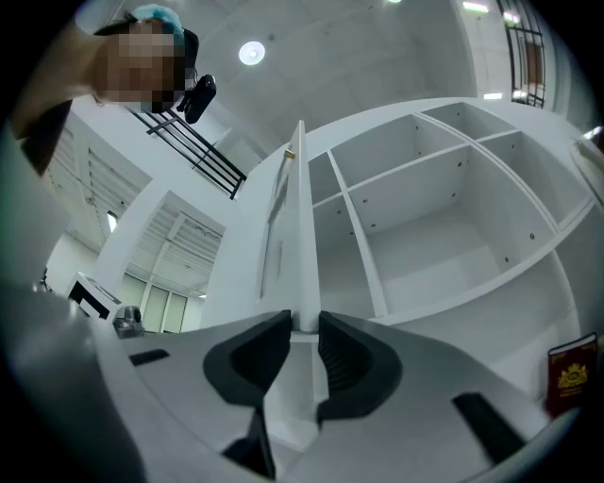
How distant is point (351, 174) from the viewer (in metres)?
0.637

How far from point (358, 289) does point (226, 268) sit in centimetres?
108.6

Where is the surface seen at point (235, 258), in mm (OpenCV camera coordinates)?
(-562, 149, 1105)

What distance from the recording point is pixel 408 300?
35.2 centimetres

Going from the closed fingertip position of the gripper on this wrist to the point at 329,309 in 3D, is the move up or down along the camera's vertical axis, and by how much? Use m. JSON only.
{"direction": "down", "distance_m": 0.197}

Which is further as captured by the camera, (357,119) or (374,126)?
(357,119)

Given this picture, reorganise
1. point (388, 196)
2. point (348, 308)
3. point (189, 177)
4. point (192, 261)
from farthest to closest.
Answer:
point (192, 261) > point (189, 177) > point (348, 308) > point (388, 196)

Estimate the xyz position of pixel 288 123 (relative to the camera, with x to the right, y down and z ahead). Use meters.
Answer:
(-0.482, -3.693, 3.740)

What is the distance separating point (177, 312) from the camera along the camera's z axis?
4.305 meters

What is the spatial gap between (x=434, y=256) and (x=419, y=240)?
0.249 feet

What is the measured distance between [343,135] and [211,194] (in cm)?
167.7

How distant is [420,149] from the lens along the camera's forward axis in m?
0.476

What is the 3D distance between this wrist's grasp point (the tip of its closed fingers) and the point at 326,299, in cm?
44.2

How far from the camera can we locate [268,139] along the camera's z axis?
370.8 centimetres

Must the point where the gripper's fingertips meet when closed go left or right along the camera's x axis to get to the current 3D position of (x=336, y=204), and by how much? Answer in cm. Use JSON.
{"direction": "right", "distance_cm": 10.3}

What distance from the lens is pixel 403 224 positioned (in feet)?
1.540

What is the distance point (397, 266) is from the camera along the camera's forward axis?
419 mm

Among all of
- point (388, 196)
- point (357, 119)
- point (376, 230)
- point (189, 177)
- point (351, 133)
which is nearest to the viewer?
point (388, 196)

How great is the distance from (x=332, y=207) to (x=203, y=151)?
2.673m

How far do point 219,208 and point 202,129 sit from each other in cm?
263.7

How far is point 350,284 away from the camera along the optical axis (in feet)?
1.577

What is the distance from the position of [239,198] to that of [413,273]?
84.84 inches

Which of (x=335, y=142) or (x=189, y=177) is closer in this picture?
(x=335, y=142)

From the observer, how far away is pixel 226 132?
2.877 meters

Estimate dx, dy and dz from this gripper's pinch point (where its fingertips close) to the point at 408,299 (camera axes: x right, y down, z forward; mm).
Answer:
(322, 126, 248)

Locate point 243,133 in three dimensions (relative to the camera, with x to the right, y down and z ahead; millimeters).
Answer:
(-1544, -2720, 2973)
